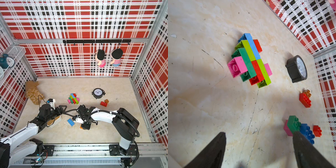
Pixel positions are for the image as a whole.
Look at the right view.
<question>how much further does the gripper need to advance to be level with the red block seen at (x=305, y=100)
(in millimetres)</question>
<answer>257mm</answer>
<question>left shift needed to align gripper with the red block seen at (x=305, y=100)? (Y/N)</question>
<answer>N</answer>
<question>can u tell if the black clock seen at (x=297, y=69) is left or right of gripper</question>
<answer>right</answer>
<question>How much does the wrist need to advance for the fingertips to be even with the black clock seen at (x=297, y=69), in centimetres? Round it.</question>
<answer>29cm</answer>
